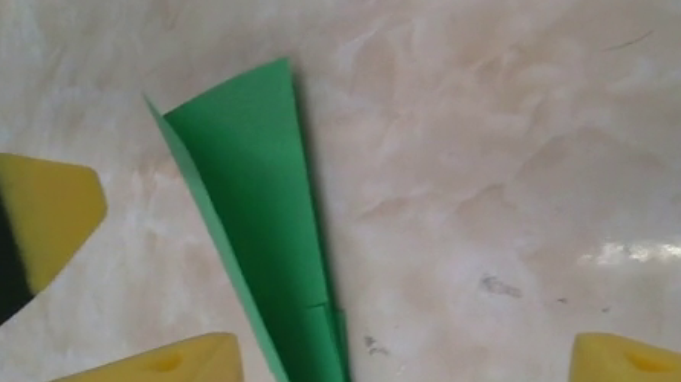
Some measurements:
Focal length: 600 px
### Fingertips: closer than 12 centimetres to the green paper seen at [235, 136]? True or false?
False

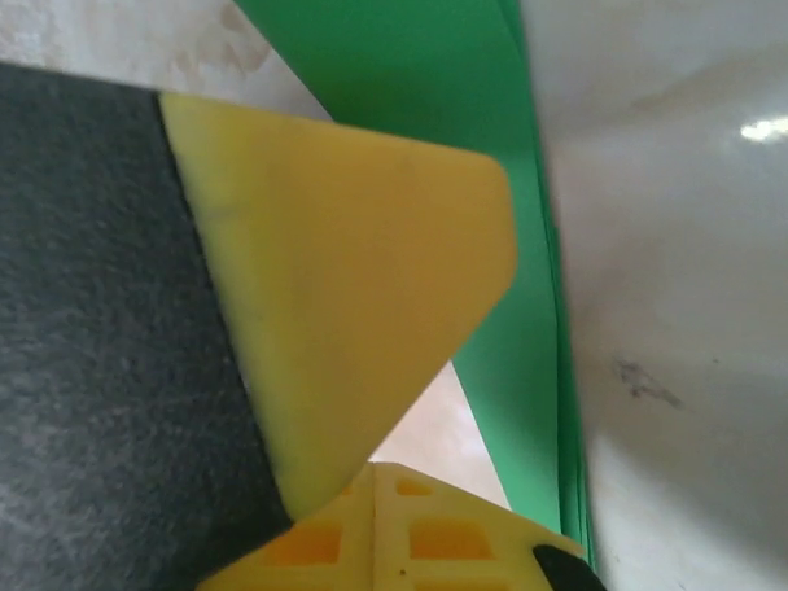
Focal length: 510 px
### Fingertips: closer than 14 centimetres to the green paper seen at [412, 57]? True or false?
True

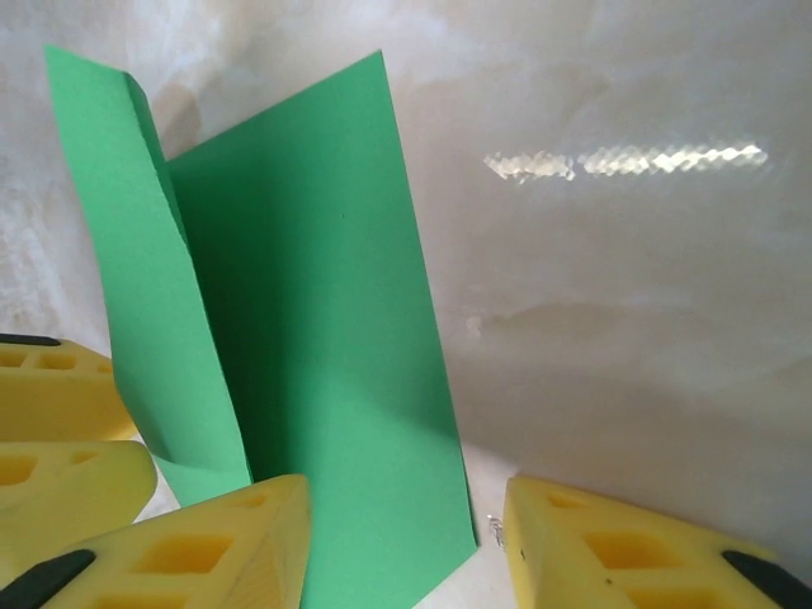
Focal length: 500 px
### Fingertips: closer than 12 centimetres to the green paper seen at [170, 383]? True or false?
True

